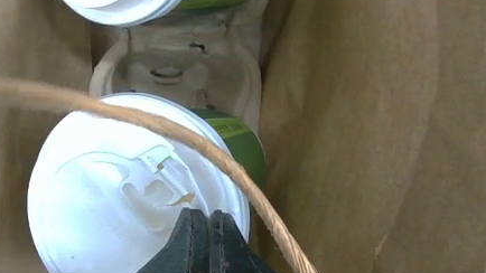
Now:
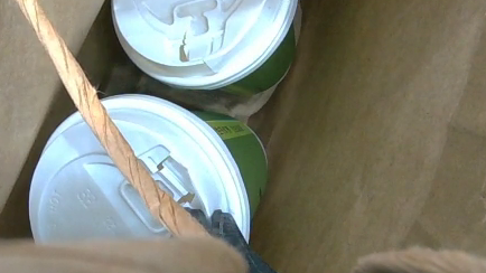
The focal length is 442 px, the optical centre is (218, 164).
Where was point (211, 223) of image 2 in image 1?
on the gripper
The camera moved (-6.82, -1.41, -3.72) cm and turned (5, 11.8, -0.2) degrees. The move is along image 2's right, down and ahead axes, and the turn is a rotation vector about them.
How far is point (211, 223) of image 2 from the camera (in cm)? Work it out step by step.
In image 1: it moves with the camera, so can't triangulate
Depth by eye ≈ 13.0 cm
